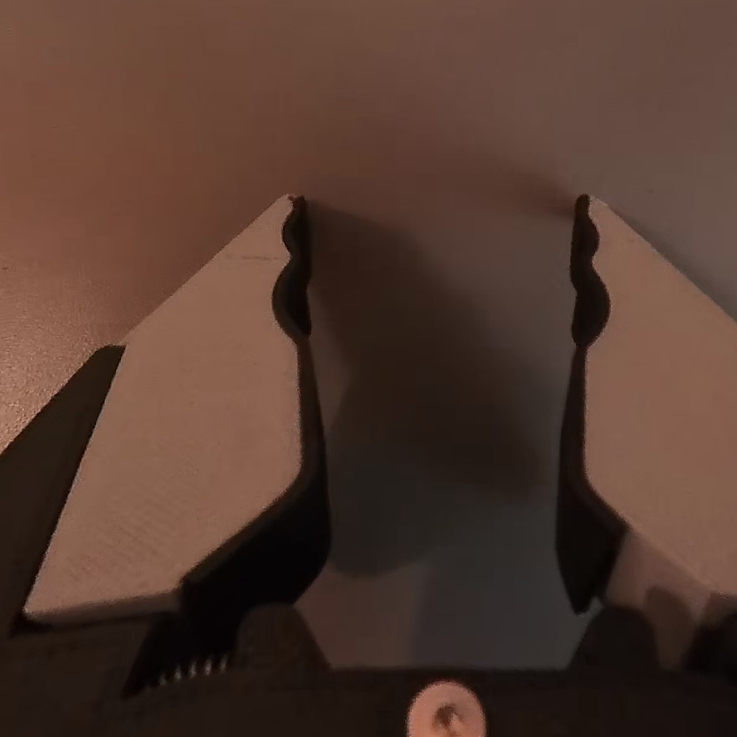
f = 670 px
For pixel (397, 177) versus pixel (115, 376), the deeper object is pixel (397, 177).
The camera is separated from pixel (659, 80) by 15cm.
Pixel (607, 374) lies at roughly 9cm from the camera.
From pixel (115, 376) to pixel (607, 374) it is 6cm.
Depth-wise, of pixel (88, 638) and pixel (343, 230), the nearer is pixel (88, 638).
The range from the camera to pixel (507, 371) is 15cm.
